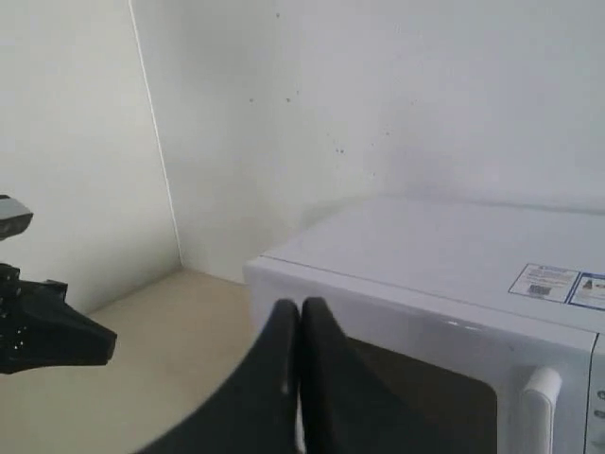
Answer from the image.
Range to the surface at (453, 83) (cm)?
66.1 centimeters
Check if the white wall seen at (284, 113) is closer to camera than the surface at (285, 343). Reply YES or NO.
NO
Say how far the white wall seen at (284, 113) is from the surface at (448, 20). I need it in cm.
34.7 centimeters
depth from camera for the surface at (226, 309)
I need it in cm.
100.9 centimeters
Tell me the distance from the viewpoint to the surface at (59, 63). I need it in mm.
995 millimeters
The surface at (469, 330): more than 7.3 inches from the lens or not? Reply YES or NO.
YES
